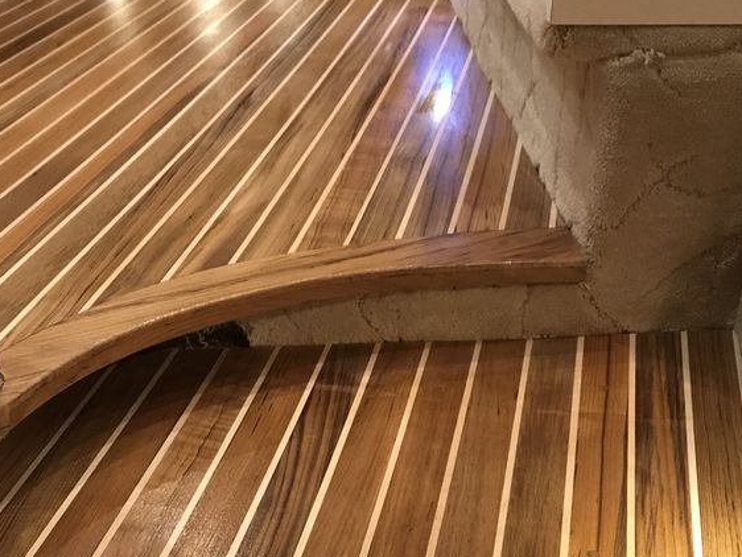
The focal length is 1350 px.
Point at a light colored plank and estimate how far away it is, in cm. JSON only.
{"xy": [269, 293], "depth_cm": 154.6}
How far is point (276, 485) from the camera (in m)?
1.434
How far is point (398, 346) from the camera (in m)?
1.652
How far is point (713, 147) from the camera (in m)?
1.513
